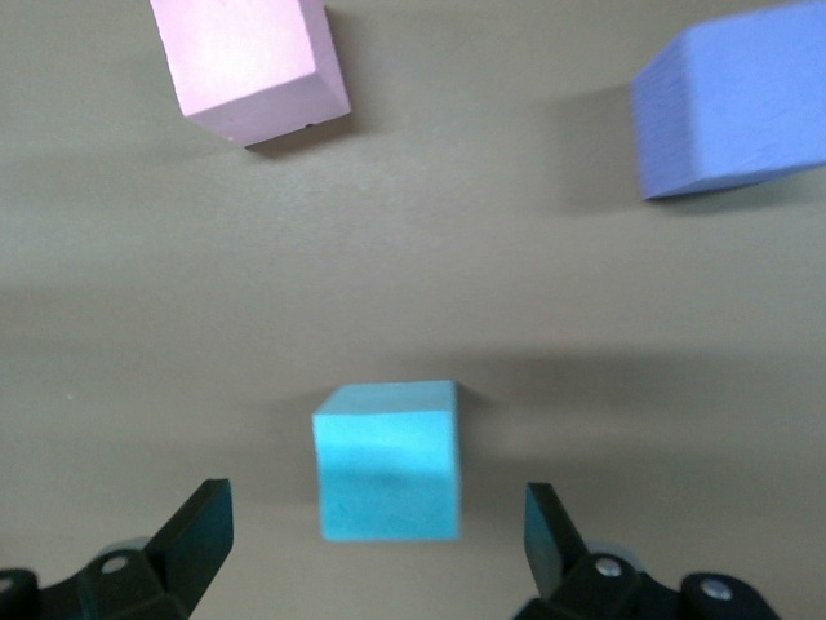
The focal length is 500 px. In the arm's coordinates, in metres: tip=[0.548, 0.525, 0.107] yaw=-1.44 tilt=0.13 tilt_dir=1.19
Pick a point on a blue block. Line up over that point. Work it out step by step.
Blue block: pixel (729, 102)
Where the gripper would land: (405, 438)
Error right in the picture ≈ 0.131 m
Error up in the picture ≈ 0.139 m
Picture right, in the arm's axes = (cos(yaw), sin(yaw)) = (cos(-1.44), sin(-1.44)) = (0.130, -0.991)
Picture up, in the arm's axes = (-sin(yaw), cos(yaw)) = (0.991, 0.130)
Move = error right × picture right + error up × picture up = 0.131 × (0.130, -0.991) + 0.139 × (0.991, 0.130) = (0.155, -0.112) m
Goal = tip + move = (0.548, 0.525) + (0.155, -0.112) = (0.703, 0.413) m
Distance to move = √(0.155² + (-0.112)²) = 0.191 m
Lined up before moving (within 0.02 m)? 0.191 ≥ 0.02, so no
